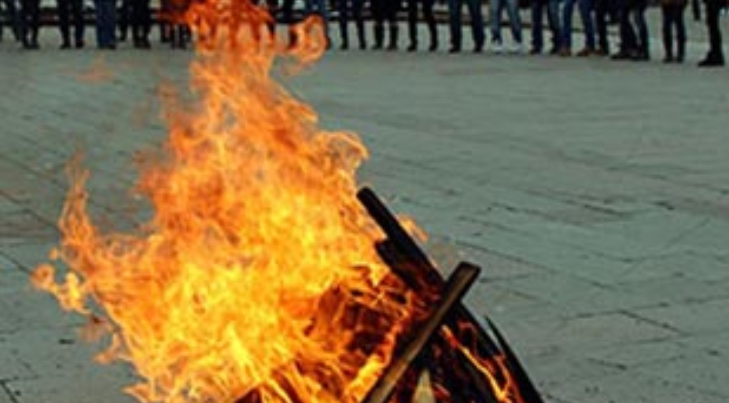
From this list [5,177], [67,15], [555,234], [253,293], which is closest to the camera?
[253,293]

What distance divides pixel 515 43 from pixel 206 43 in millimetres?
19355

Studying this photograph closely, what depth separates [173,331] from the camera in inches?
155

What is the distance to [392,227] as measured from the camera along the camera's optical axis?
3.57 meters

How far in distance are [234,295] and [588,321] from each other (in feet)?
7.22

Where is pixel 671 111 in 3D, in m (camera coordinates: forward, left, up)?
(13.67, -2.92, 0.85)

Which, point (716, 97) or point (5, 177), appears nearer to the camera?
point (5, 177)

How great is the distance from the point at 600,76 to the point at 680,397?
45.0 ft

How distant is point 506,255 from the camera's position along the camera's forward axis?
6.92 m

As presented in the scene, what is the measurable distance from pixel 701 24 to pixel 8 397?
1330 inches

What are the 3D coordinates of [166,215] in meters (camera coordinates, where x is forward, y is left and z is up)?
(4.08, 0.56, -0.04)

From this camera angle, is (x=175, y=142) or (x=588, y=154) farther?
(x=588, y=154)

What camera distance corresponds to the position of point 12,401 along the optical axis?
15.1 feet

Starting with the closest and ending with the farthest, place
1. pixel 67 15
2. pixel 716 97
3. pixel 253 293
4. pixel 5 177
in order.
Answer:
pixel 253 293, pixel 5 177, pixel 716 97, pixel 67 15

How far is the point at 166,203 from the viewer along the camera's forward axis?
4104 millimetres

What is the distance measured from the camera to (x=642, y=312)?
5791 mm

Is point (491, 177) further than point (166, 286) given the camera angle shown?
Yes

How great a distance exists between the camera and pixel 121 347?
5.21 meters

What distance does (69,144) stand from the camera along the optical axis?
11.2 meters

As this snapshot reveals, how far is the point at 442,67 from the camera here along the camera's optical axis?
779 inches

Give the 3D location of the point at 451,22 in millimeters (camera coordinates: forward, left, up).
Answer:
(23125, -1413, 2902)

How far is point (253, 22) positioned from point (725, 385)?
77.3 inches

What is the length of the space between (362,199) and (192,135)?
73 cm
